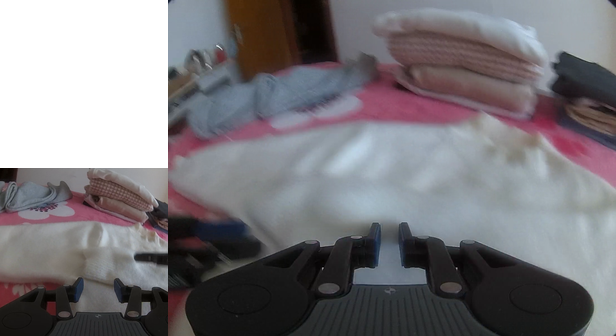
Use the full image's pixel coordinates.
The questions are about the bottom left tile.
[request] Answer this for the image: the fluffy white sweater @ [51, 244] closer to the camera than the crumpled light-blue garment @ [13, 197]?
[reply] yes
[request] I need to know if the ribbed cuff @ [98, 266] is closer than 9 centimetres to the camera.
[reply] no
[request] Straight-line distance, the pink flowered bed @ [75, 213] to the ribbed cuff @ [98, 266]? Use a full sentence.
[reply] distance from the pink flowered bed @ [75, 213] to the ribbed cuff @ [98, 266] is roughly 240 millimetres
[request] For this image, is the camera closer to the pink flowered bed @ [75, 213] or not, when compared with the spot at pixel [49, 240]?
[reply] no
